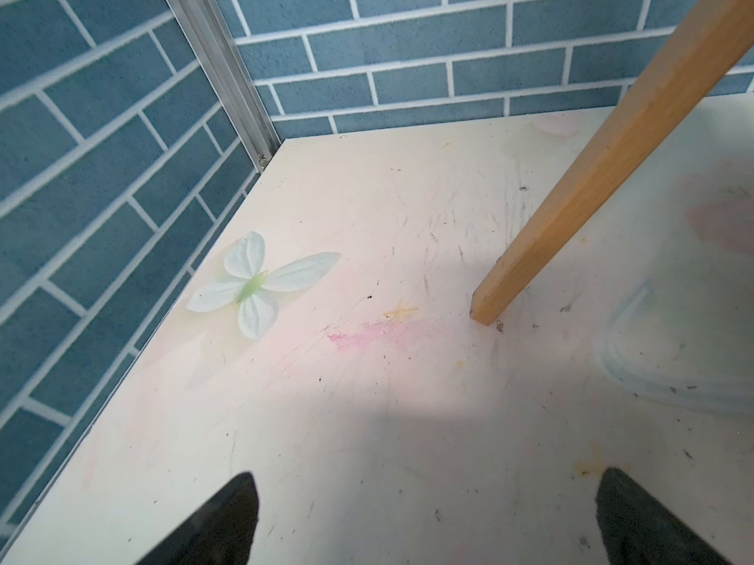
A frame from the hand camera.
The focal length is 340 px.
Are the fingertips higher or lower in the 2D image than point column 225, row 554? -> higher
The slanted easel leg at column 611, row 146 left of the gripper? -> nope
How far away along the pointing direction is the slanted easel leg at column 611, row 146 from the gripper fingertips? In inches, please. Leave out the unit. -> 2.4
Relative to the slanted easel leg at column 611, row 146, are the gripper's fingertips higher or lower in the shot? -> lower
